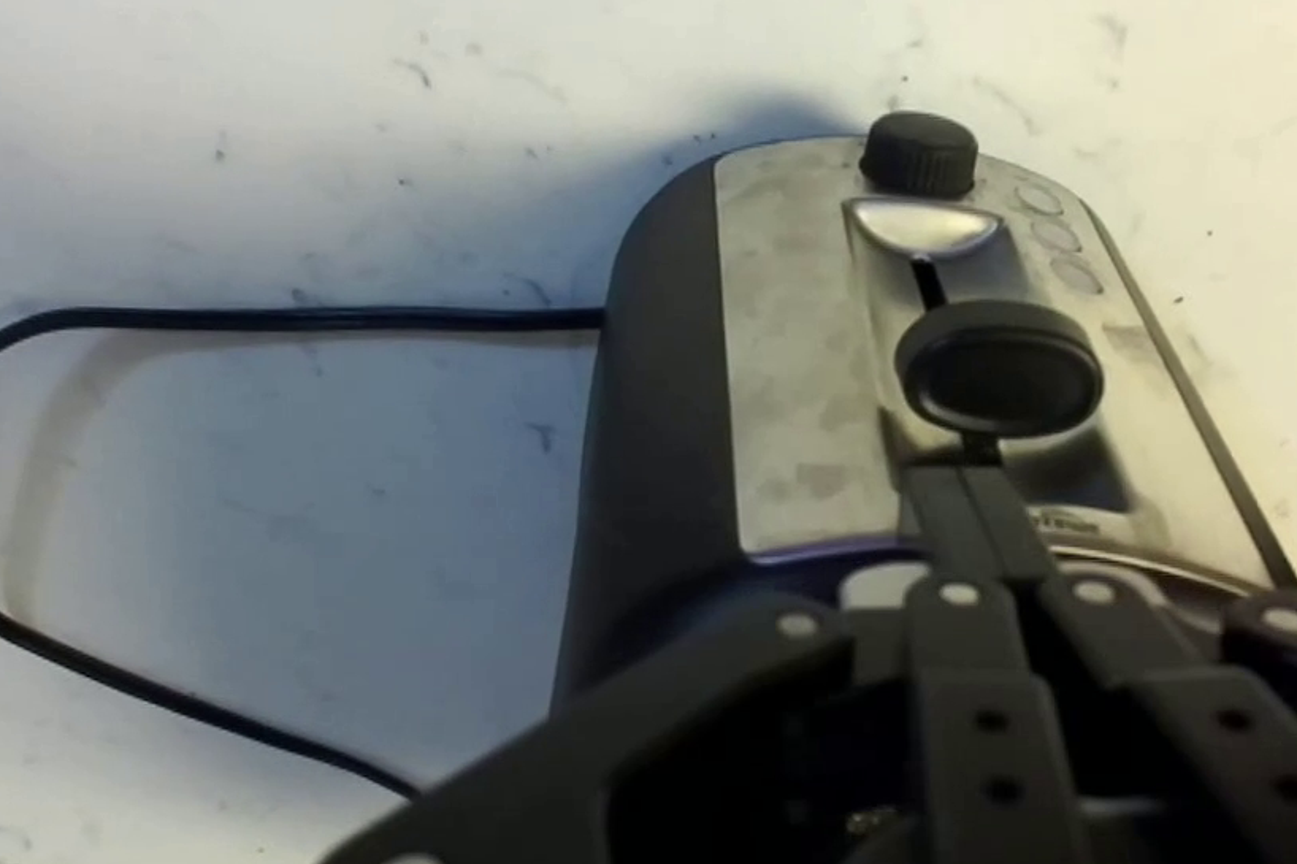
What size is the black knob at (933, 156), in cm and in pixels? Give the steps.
Actual span ≈ 2.6 cm
Edge pixels: (866, 145), (974, 163)
Span in the image = sqrt((974 - 866)^2 + (163 - 145)^2) = 109 px
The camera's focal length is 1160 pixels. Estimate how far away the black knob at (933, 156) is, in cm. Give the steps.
Depth = focal length * actual span / span in the image = 1160 * 2.6 / 109 = 27.7 cm
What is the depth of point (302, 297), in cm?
35.0
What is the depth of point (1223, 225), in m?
0.34
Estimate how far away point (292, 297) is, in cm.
35.0
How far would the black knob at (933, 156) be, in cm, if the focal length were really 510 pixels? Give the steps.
Depth = focal length * actual span / span in the image = 510 * 2.6 / 109 = 12.2 cm
